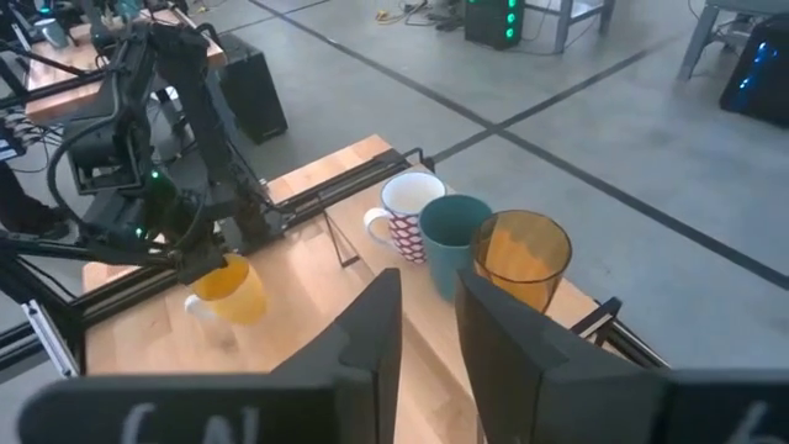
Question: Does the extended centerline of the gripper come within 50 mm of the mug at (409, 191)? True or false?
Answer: false

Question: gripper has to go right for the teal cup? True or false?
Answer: true

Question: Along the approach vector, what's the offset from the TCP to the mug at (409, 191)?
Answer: ~410 mm

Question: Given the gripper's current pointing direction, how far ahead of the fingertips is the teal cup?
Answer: ~356 mm

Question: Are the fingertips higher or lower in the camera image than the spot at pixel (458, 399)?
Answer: higher

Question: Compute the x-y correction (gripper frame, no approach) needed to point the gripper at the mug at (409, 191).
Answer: right: 7 mm, then down: 93 mm

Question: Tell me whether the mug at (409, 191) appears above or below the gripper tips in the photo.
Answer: above

